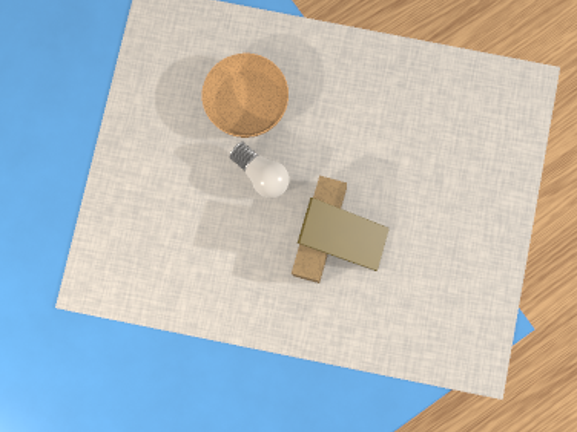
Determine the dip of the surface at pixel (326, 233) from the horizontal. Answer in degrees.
30
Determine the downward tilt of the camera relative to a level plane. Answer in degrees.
78
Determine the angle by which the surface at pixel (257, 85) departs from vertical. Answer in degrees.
90
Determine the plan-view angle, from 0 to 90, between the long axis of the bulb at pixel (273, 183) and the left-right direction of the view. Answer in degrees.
42
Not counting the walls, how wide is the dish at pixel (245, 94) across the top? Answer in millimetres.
99
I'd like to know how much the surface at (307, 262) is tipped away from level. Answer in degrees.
0
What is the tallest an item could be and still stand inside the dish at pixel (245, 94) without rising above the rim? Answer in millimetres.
23
